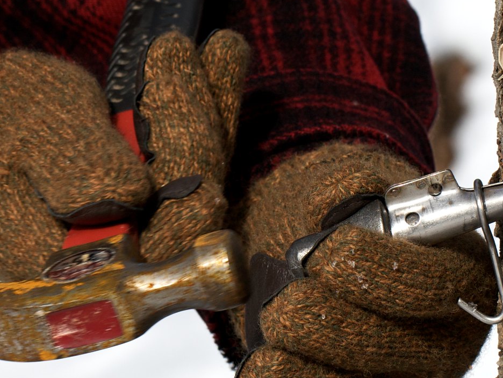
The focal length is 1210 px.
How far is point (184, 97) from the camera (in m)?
0.545
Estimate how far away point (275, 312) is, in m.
0.462
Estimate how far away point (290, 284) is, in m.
0.459
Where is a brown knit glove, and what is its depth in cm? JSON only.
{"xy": [349, 333], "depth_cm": 46.6}
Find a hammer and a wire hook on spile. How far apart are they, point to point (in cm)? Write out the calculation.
Hammer: at (107, 255), depth ≈ 49.3 cm
Wire hook on spile: at (493, 261), depth ≈ 47.0 cm
Gap in the image plane ≈ 15.5 cm
Depth gap = 49.3 − 47.0 = 2.3 cm
Total distance = √(gap in the image plane² + depth gap²) = √(15.5² + 2.3²) = 15.7 cm
